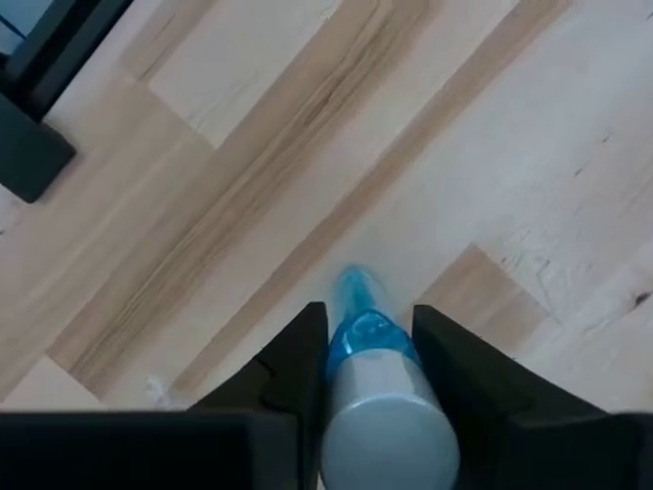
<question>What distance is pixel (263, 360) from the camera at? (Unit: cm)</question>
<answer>7.4</answer>
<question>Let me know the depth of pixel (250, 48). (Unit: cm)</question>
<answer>15.0</answer>
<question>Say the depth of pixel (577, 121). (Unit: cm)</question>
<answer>14.6</answer>
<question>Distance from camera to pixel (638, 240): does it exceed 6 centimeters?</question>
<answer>yes</answer>
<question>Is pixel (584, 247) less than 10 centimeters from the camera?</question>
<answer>no</answer>
